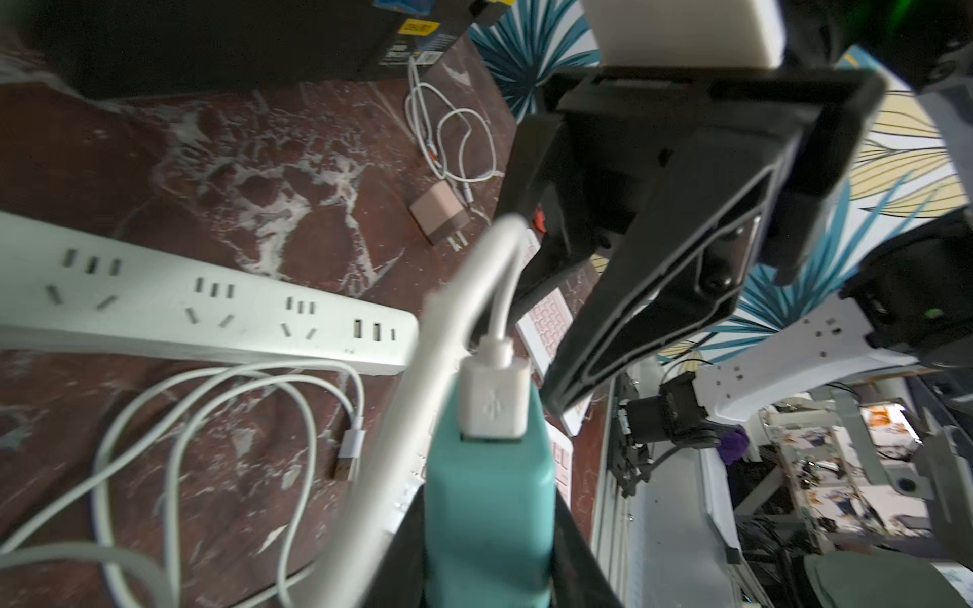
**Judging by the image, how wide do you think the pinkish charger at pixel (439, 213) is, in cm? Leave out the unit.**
4.6

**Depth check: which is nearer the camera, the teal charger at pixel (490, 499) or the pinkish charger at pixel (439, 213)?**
teal charger

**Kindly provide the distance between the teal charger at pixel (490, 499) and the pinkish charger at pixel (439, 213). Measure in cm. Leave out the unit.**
28.5

